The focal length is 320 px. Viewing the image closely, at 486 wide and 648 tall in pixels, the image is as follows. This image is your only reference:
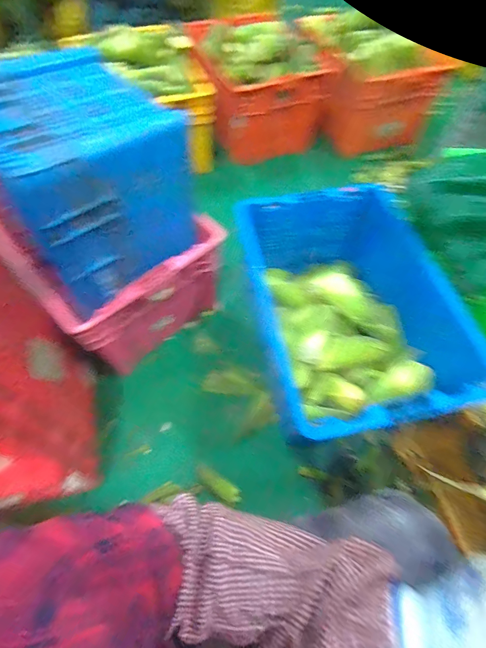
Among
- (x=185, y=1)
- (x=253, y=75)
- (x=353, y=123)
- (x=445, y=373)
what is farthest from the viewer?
(x=185, y=1)

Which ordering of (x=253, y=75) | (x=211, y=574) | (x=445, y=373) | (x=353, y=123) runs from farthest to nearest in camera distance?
(x=353, y=123)
(x=253, y=75)
(x=445, y=373)
(x=211, y=574)

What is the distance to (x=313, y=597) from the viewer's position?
0.267 meters

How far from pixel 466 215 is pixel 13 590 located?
3.212 feet

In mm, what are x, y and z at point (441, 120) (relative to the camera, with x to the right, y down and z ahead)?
(824, -844, 1339)

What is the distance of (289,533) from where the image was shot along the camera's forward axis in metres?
0.320

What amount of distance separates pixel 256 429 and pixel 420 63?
150.0 cm

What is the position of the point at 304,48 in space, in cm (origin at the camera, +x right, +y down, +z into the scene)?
(23.9, -106.7, 124.5)

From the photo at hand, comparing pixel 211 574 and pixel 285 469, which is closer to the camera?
pixel 211 574

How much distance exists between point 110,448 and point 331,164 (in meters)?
1.347

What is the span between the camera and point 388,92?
4.310 ft

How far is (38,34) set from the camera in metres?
1.829

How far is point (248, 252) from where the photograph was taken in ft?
3.069

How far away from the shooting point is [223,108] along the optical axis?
1221 millimetres

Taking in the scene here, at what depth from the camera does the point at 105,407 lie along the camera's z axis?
0.823m

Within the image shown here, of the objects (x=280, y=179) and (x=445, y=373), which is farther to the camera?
(x=280, y=179)

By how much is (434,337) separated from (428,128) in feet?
3.481

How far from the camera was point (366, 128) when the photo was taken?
1420 millimetres

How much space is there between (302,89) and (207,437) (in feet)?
4.234

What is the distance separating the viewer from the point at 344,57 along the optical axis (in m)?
1.251

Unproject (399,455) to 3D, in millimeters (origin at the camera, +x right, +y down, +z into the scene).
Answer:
(362, 302, 743)

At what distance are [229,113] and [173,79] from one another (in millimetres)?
227

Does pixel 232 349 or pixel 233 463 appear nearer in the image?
pixel 233 463
